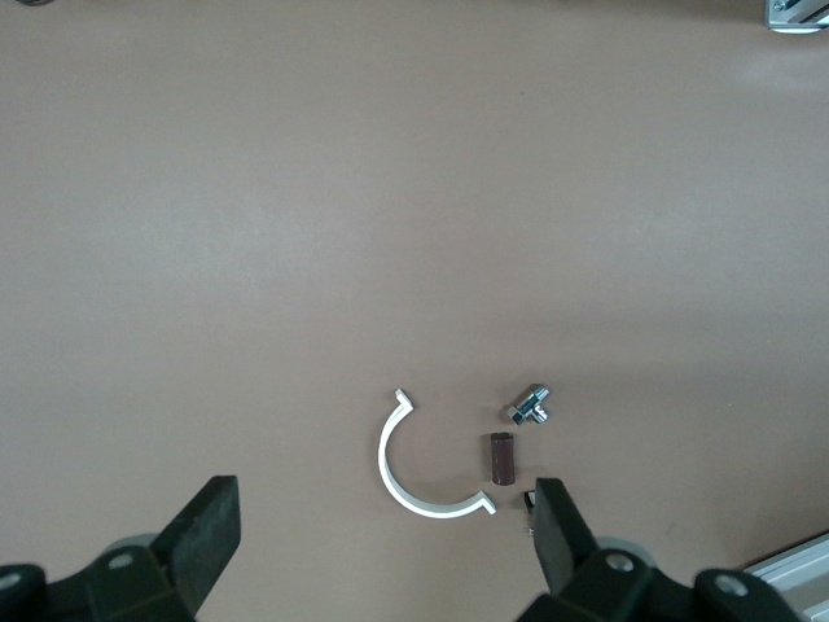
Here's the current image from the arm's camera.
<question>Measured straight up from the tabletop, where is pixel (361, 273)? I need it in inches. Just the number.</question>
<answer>0</answer>
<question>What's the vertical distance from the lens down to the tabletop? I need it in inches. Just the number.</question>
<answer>25</answer>
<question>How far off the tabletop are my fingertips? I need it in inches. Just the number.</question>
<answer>19</answer>
